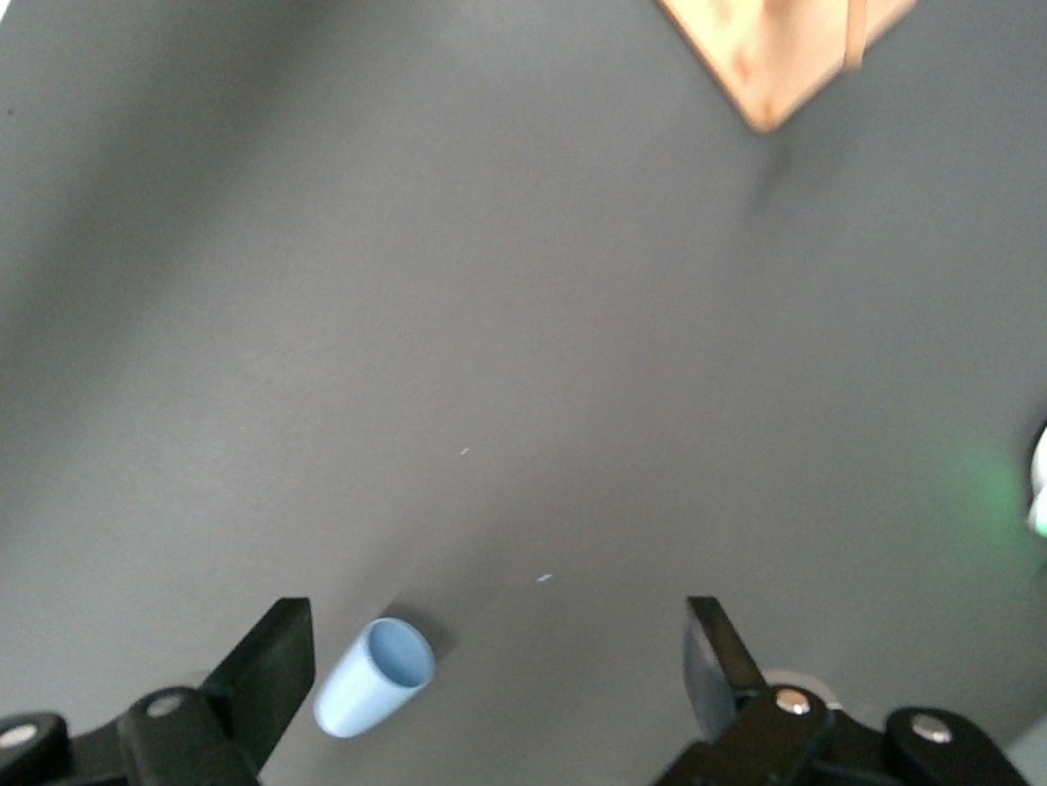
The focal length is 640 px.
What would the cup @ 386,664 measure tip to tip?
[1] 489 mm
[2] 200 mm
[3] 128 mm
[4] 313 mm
3
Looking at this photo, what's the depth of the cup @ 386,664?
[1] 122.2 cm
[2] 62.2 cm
2
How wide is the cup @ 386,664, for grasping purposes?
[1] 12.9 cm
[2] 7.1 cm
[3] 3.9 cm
2
